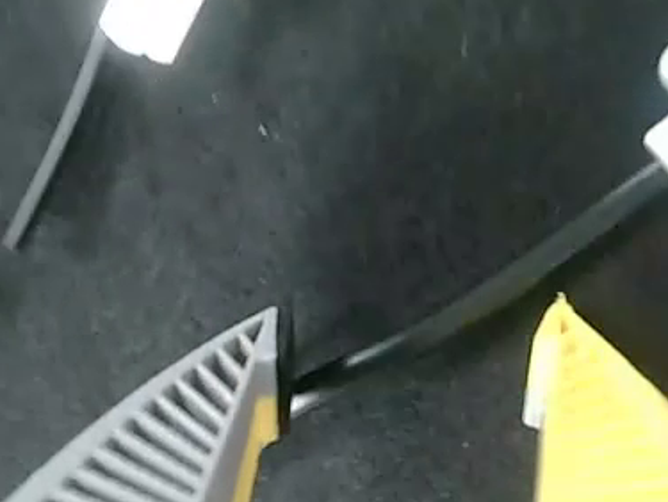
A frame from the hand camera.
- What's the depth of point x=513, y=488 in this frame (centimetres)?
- approximately 13.7 centimetres
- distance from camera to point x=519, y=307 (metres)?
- approximately 0.132 metres
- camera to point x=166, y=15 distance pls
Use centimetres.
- approximately 12.1 centimetres
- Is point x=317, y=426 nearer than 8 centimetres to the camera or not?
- no
